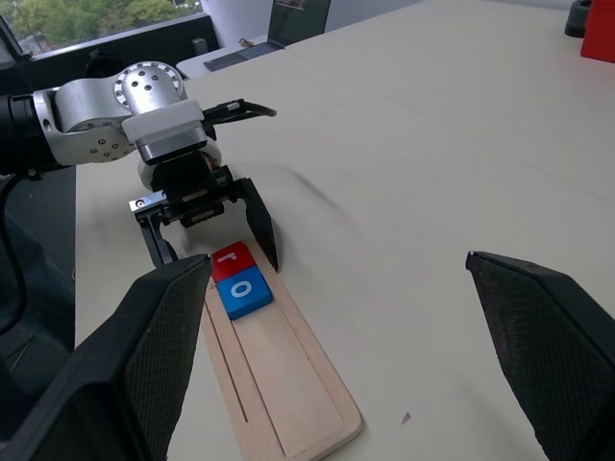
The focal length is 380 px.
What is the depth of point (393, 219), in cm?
30.0
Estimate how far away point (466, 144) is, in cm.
36.3
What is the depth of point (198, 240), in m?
0.319
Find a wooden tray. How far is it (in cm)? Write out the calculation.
Position in the image: (291, 407)
Edge pixels: (221, 386), (312, 332)
Apparent span = √((312 − 221)² + (386 − 332)²) = 106 px
True span ≈ 6.2 cm
Distance = focal length × true span / apparent span = 380 × 6.2 / 106 = 22.2 cm
